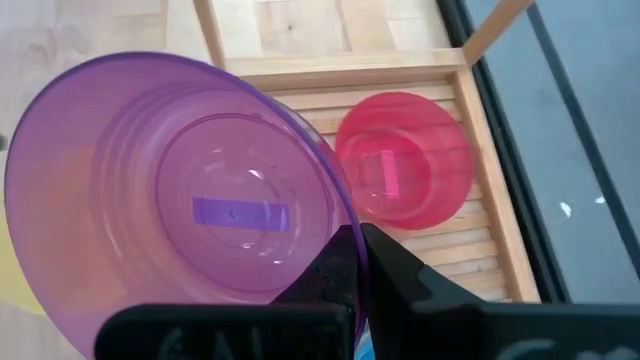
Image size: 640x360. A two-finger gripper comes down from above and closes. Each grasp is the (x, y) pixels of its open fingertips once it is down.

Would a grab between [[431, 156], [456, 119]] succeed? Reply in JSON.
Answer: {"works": true}

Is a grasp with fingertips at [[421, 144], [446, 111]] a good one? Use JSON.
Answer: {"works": true}

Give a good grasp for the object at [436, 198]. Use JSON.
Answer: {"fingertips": [[412, 196], [436, 249]]}

